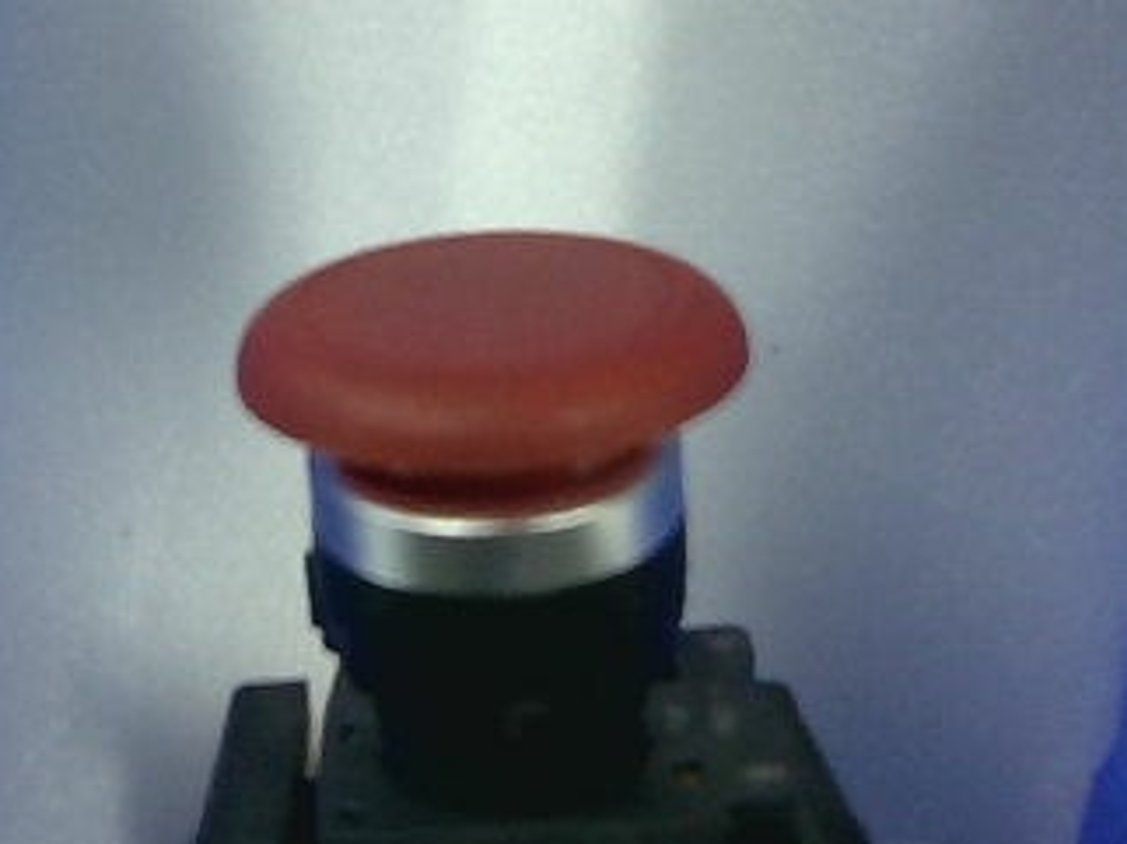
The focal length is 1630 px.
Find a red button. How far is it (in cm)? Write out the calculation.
Pixel: (509, 355)
Edge pixels: (239, 358), (747, 358)
Size in the image = 747 - 239 = 508 px
Actual size ≈ 4.2 cm
Depth = focal length × actual size / size in the image = 1630 × 4.2 / 508 = 13.5 cm
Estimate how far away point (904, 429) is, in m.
0.219
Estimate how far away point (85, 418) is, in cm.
22.5
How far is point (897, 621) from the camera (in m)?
0.225
